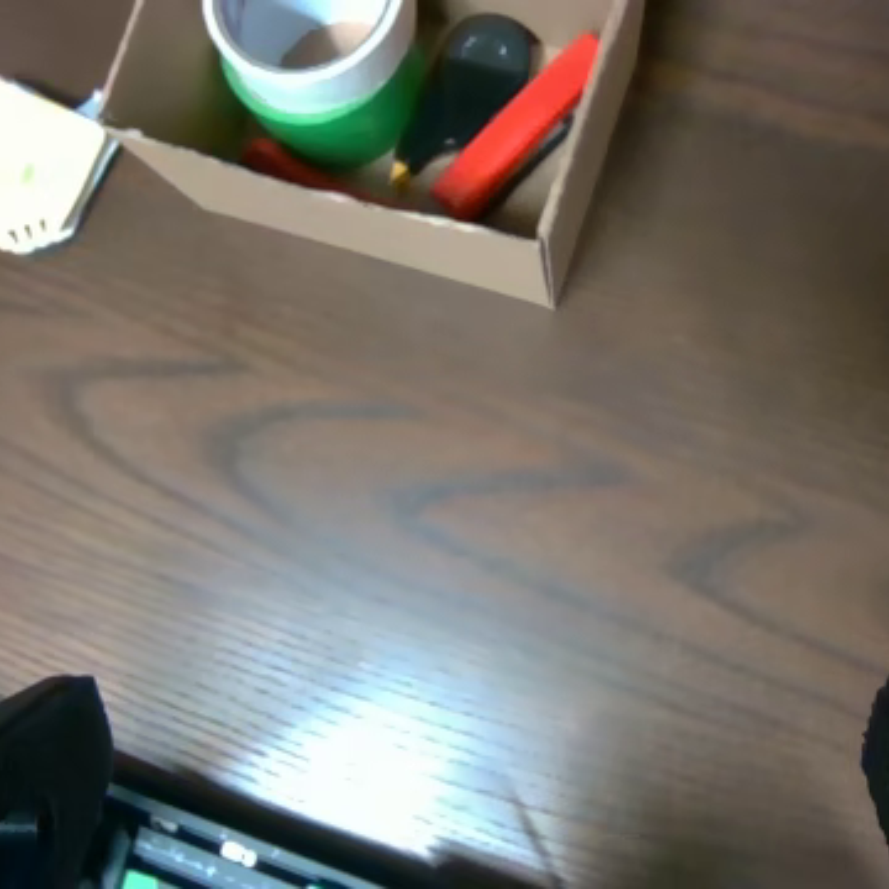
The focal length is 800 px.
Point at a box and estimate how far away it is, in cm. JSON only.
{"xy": [179, 122], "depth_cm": 36.2}
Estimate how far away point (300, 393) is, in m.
0.399
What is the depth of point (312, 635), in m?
0.385
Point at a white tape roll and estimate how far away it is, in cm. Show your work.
Pixel: (287, 87)
Endpoints: (223, 56), (403, 56)
Size in the image = 403 − 223 = 180 px
Physical size ≈ 7.2 cm
Depth = focal length × physical size ÷ size in the image = 800 × 7.2 ÷ 180 = 32.0 cm
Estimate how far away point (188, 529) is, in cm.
39.9
